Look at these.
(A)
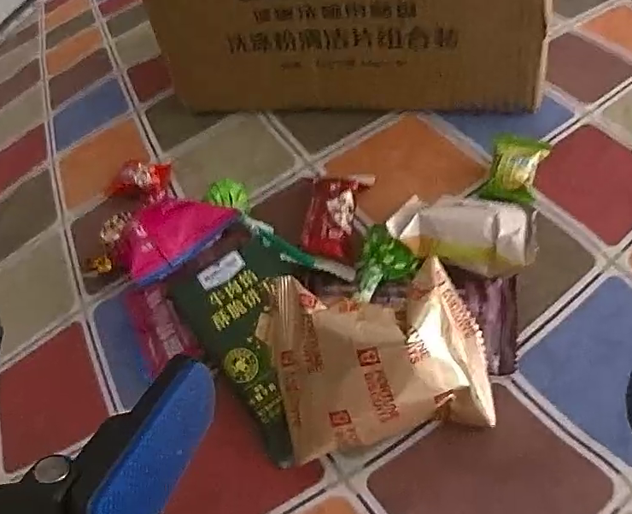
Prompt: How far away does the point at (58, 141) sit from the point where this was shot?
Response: 15 inches.

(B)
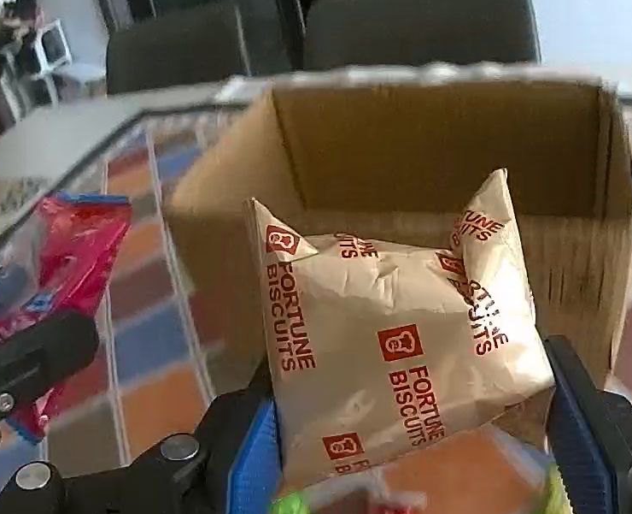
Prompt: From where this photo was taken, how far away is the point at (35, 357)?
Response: 5 inches.

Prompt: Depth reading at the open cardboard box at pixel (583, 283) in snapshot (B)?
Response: 8 inches.

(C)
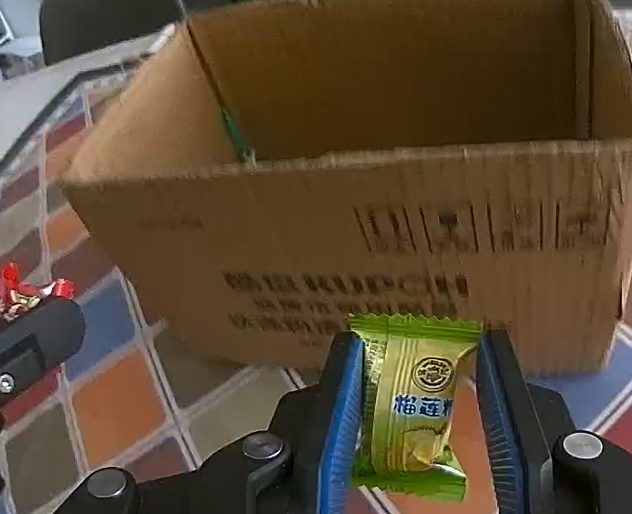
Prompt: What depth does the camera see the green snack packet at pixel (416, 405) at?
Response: 4 inches.

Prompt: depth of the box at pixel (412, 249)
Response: 7 inches.

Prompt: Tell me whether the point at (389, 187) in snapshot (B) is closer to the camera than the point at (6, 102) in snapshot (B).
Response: Yes.

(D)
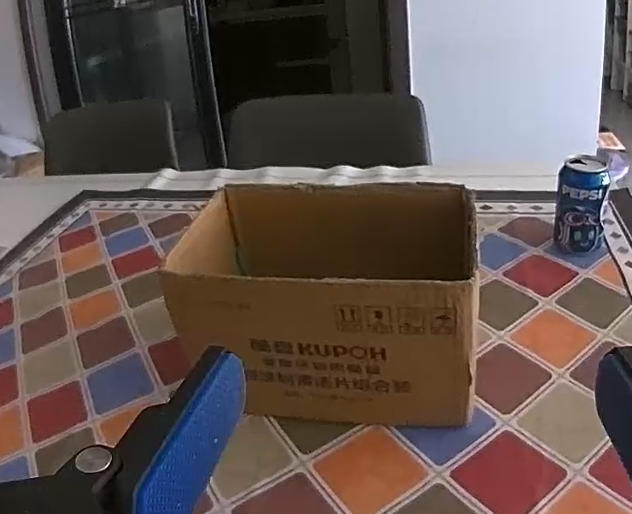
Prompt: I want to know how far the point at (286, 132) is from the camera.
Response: 37 inches.

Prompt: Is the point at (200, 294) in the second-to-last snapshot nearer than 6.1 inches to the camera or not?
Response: No.

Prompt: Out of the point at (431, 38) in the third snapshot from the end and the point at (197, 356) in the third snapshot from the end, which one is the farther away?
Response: The point at (431, 38) in the third snapshot from the end.

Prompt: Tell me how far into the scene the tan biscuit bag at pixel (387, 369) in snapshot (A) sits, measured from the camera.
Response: 7 inches.

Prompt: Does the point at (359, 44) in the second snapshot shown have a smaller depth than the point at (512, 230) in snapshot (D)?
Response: No.

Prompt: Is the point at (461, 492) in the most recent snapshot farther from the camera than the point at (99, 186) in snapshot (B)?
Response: No.

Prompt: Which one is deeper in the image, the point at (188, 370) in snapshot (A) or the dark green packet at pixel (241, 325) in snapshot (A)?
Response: The dark green packet at pixel (241, 325) in snapshot (A).

